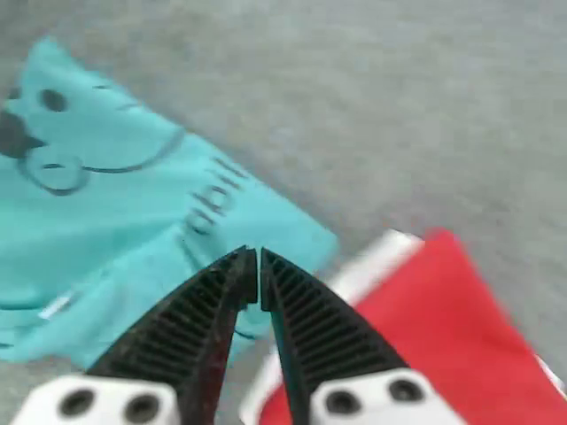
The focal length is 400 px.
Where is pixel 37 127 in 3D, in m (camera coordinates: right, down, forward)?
(-0.117, -0.039, 0.195)

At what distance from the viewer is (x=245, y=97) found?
21.5 cm

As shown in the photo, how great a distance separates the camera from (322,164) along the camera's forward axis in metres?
0.228

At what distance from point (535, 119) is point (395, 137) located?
95 millimetres

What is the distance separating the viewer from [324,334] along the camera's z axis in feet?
0.310

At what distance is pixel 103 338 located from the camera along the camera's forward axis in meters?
0.209

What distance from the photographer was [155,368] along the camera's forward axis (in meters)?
0.083

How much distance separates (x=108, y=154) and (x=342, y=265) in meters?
0.142

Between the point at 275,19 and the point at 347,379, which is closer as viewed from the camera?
the point at 347,379

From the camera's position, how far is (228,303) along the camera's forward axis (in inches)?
4.27

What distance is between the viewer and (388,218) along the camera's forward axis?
0.792ft

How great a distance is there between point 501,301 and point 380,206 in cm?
11.1

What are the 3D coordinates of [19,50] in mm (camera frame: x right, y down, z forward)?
(-123, -75, 191)

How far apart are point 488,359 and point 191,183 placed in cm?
20.1

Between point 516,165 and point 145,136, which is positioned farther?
point 516,165

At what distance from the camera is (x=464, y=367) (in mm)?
237

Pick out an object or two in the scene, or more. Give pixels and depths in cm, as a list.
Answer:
- red shirt [417, 346]: 22.7 cm

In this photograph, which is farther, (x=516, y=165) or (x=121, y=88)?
(x=516, y=165)
